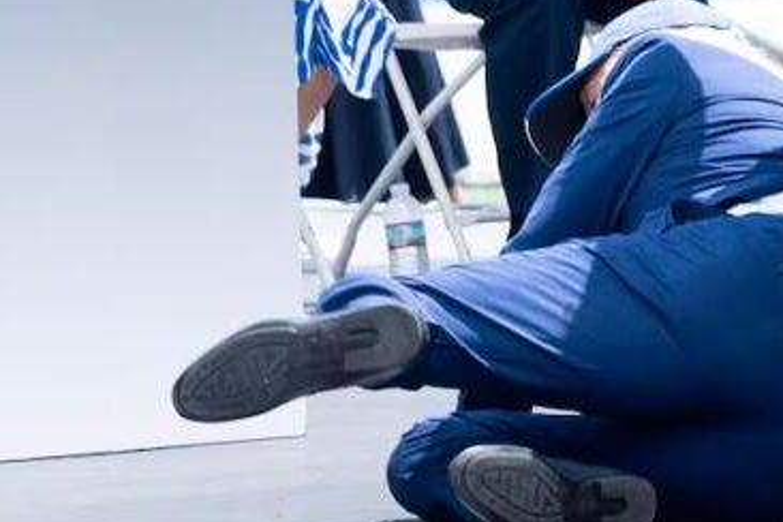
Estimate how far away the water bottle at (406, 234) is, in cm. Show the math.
Opposite edges: (399, 182), (411, 275)
Actual size ≈ 17.2 cm
Size in the image = √((411 - 399)² + (275 - 182)²) = 94 px
Focal length ≈ 7310 px
Distance = focal length × actual size / size in the image = 7310 × 17.2 / 94 = 1337.6 cm
